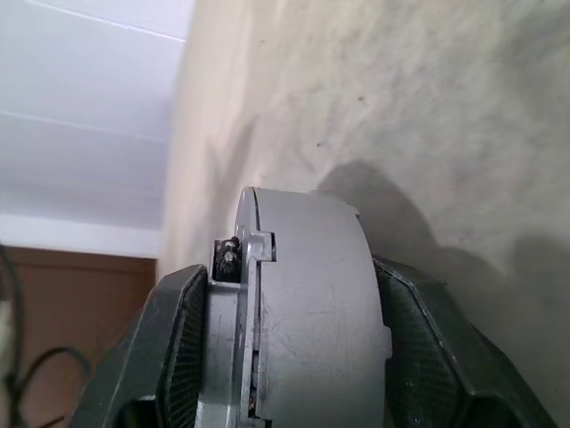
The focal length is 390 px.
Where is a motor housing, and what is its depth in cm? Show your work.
Pixel: (308, 325)
Endpoints: (207, 326), (390, 343)
Size in the image = √((390 − 207)² + (343 − 326)²) = 184 px
Actual size ≈ 3.8 cm
Depth = focal length × actual size / size in the image = 390 × 3.8 / 184 = 8.1 cm
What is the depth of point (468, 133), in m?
0.085
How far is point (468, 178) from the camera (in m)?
0.083
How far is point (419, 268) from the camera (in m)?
0.093
